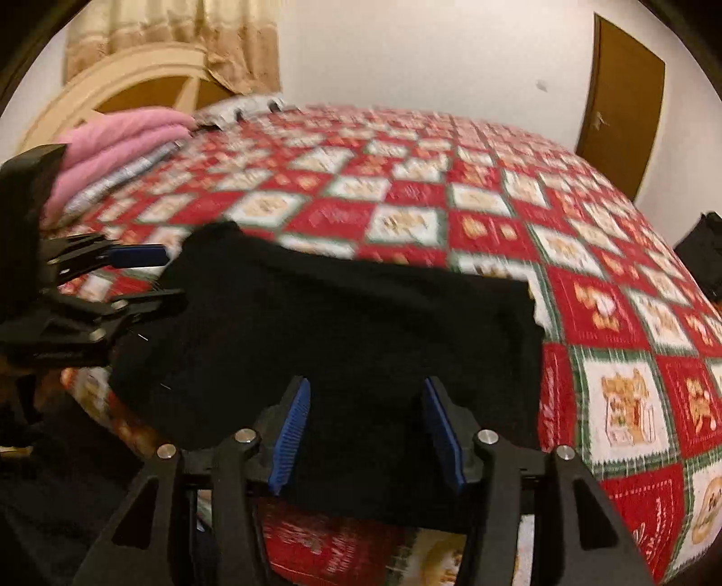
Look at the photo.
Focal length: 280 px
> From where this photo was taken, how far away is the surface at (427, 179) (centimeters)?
about 39.3 cm
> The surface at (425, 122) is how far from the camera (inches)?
about 32.5 in
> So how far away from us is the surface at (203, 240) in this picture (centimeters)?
about 21.3 cm
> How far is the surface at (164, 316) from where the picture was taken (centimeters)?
about 14.2 cm
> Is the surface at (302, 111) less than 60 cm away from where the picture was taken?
no
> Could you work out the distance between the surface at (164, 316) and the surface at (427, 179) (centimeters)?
about 39.5 cm
